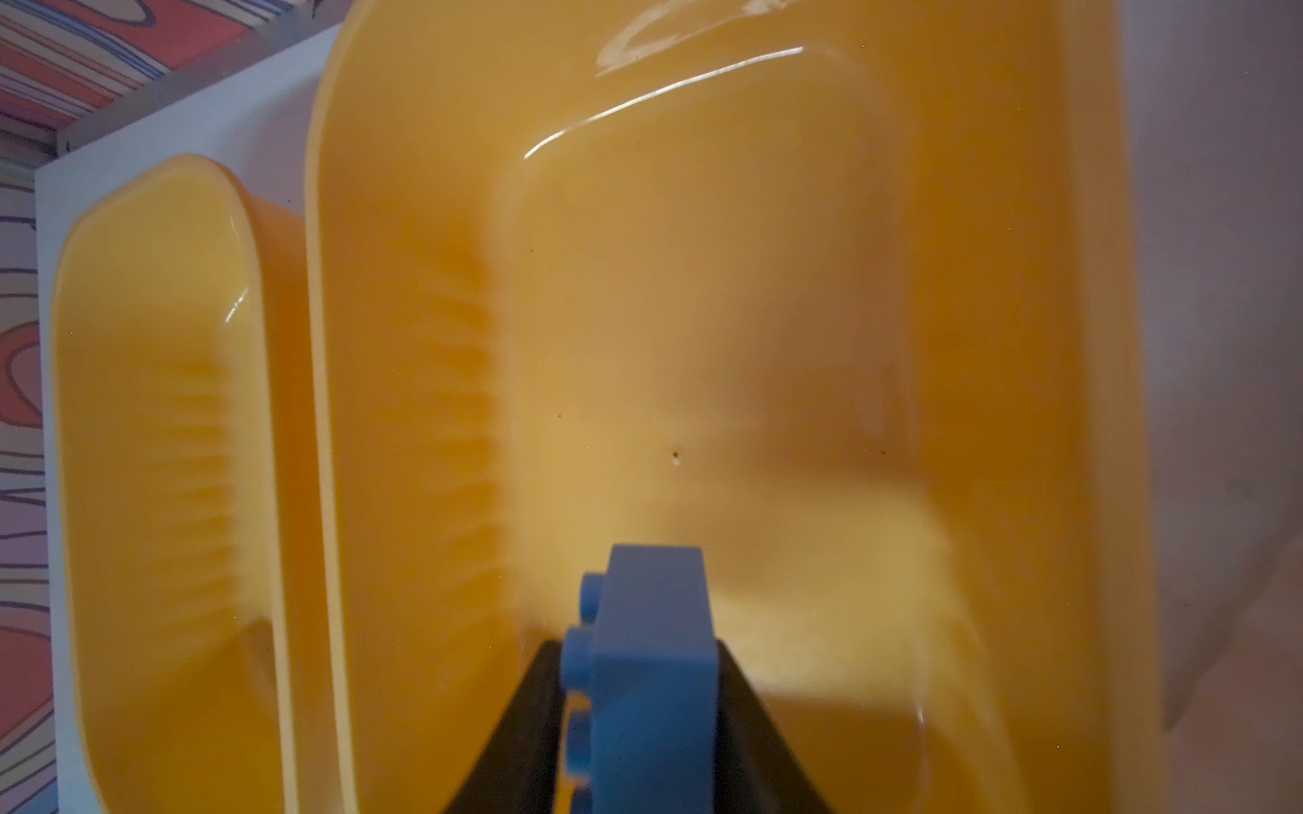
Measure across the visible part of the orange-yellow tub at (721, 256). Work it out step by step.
Actual span ~ 16.4 cm
Edges: (317, 407), (1140, 407)
Span in pixels = 1140 - 317 = 823 px
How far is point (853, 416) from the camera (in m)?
0.13
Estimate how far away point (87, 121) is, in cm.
37.3
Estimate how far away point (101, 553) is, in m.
0.21
